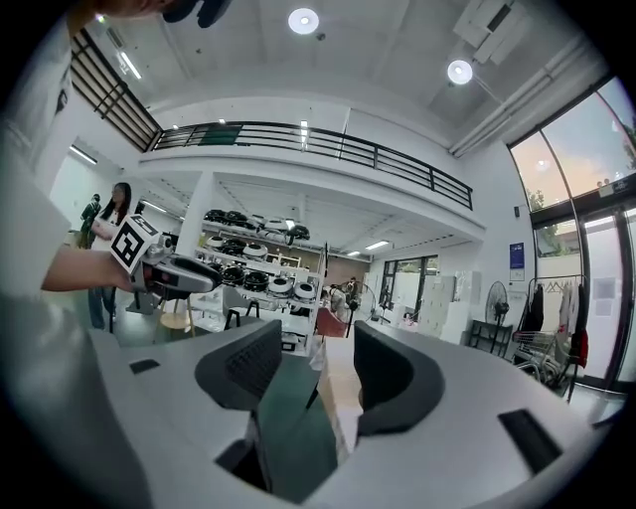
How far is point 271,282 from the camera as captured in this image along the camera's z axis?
2.133 meters

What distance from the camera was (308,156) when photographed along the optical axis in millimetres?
2000

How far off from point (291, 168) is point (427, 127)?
365.9cm

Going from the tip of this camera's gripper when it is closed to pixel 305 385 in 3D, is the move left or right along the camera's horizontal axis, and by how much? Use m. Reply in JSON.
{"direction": "left", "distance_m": 0.144}

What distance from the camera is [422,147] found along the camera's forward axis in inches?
111.52

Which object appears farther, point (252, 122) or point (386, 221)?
point (386, 221)

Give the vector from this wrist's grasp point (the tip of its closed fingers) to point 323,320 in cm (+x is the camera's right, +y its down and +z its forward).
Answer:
(10.6, 130.3, 262.7)

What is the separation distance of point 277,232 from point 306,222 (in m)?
2.667

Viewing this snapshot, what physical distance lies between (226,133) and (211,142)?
0.352 metres

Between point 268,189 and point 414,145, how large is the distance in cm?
353.7

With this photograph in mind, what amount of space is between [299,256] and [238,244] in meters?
5.128

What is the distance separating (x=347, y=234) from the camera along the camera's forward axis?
5.033 metres

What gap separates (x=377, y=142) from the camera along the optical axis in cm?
266.5

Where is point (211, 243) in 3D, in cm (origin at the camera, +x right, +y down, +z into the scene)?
(-162.6, -10.4, 201.3)

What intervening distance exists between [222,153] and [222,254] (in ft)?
5.200

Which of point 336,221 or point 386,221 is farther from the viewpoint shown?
point 336,221

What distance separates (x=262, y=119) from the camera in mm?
2887

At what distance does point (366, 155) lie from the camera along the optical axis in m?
2.482

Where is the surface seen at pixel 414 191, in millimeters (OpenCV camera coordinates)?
(1558, -945, 2107)

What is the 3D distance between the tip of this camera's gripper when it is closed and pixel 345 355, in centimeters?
91.2

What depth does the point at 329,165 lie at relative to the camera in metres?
2.007

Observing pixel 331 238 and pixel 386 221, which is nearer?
pixel 386 221

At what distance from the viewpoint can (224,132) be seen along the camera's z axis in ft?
7.590

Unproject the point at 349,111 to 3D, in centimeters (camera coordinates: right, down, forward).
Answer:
(72.6, -323.6, 276.9)

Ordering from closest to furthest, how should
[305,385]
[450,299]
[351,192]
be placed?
1. [305,385]
2. [351,192]
3. [450,299]

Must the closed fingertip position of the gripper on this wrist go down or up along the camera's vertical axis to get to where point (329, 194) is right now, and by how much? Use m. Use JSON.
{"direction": "up", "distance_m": 0.901}

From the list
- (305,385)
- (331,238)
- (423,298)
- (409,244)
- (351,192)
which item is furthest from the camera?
(331,238)
